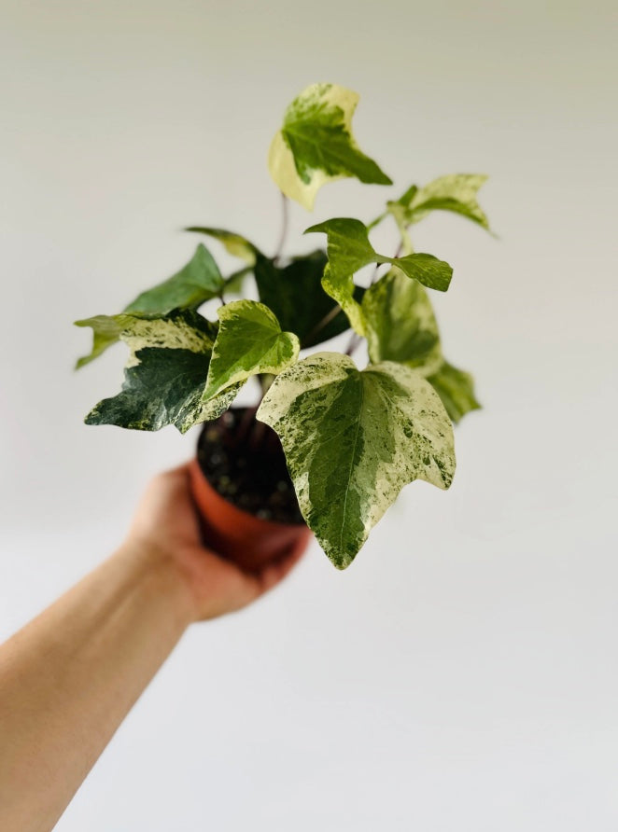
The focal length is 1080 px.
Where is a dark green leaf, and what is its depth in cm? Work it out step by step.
Location: (162, 375)
Opposite edges: (134, 427), (196, 313)
Span in the image = sqrt((196 - 134)^2 + (427 - 313)^2) = 130 px
True span ≈ 5.7 cm
Distance from the camera = focal length * true span / span in the image = 1080 * 5.7 / 130 = 47.4 cm
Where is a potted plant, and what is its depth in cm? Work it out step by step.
Location: (274, 341)
Opposite edges: (245, 565), (357, 99)
Span in the image = sqrt((357 - 245)^2 + (565 - 99)^2) = 479 px
True span ≈ 21.6 cm
Distance from the camera = focal length * true span / span in the image = 1080 * 21.6 / 479 = 48.7 cm
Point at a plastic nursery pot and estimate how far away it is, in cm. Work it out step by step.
Location: (231, 517)
Opposite edges: (219, 420), (259, 567)
Span in the image = sqrt((259 - 219)^2 + (567 - 420)^2) = 152 px
True span ≈ 9.4 cm
Distance from the camera = focal length * true span / span in the image = 1080 * 9.4 / 152 = 66.8 cm
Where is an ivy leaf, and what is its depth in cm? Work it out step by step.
Location: (356, 442)
Opposite edges: (350, 358), (352, 560)
Span in the image = sqrt((352 - 350)^2 + (560 - 358)^2) = 202 px
True span ≈ 8.4 cm
Distance from the camera = focal length * true span / span in the image = 1080 * 8.4 / 202 = 44.9 cm
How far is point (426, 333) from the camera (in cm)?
55.0
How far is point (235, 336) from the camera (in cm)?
45.3
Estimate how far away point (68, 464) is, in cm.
79.7
